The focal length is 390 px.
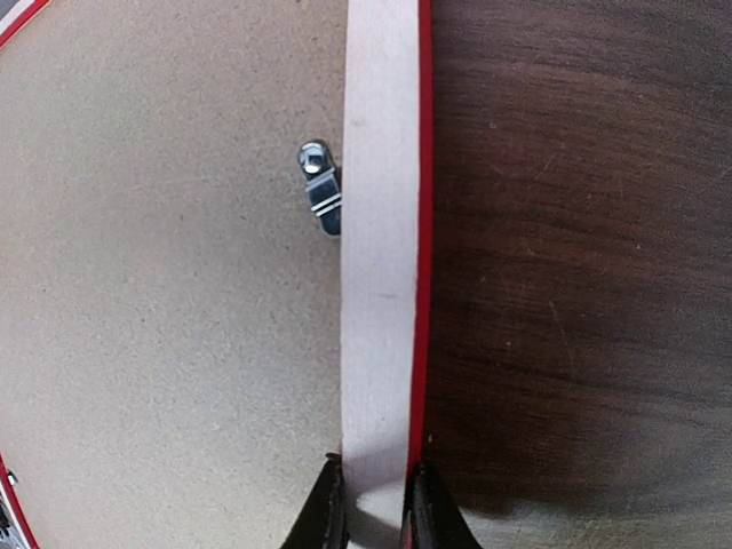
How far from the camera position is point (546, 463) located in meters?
0.085

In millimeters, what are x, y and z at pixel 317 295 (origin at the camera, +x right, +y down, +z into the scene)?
(-14, 6, 98)

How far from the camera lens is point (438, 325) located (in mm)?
91

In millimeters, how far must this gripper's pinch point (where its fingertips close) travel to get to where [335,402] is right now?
24

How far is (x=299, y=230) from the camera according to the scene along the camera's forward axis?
9.8 centimetres

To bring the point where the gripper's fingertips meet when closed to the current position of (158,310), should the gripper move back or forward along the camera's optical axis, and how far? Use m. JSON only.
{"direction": "forward", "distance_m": 0.023}

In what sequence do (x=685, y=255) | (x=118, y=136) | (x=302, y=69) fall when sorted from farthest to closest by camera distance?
(x=118, y=136), (x=302, y=69), (x=685, y=255)

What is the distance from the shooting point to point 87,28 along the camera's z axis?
12.5 centimetres

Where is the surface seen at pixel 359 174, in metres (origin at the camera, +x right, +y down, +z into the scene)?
(-0.002, -0.020, 0.076)

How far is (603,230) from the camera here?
0.254ft

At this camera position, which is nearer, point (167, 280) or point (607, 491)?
point (607, 491)

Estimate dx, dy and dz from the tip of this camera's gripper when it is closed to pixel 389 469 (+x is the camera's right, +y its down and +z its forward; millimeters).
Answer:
(2, -11, -13)

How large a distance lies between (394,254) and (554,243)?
0.124ft

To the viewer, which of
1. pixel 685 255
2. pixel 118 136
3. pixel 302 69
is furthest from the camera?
pixel 118 136

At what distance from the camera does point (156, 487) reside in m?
0.128

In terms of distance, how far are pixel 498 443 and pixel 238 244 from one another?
88 mm

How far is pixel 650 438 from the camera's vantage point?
76mm

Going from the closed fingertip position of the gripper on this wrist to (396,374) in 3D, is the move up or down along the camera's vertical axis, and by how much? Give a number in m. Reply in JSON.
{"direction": "up", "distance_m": 0.034}

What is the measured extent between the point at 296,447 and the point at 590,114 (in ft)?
0.385

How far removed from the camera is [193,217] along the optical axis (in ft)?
0.353

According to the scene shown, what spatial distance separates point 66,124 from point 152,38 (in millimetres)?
63

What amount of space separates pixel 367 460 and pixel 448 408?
0.025 m

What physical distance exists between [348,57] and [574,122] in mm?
54

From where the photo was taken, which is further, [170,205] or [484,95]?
[170,205]

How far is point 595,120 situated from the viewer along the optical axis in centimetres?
7.5

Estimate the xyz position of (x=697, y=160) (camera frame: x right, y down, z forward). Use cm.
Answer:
(7.9, -2.7, 6.8)

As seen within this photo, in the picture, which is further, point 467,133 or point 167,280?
point 167,280
